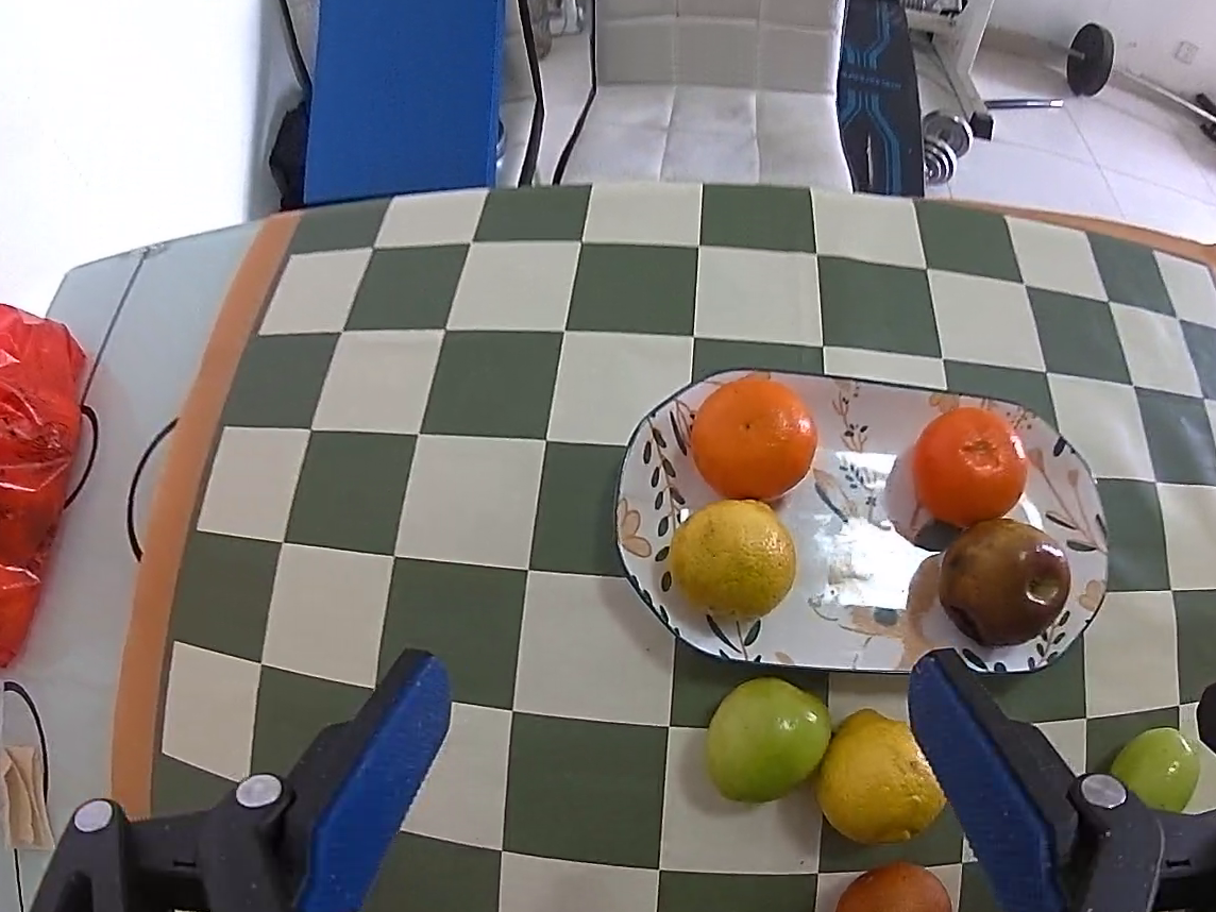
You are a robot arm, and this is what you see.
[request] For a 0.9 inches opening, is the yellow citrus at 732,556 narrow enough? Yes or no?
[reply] no
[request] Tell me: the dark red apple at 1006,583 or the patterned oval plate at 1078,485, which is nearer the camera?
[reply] the dark red apple
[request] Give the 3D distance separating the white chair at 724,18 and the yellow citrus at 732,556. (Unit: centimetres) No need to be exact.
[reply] ~92 centimetres
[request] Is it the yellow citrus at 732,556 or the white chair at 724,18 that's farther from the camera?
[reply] the white chair
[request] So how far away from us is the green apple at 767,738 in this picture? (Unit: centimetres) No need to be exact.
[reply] ~26 centimetres
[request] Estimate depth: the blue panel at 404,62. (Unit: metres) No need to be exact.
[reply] ~0.72 metres
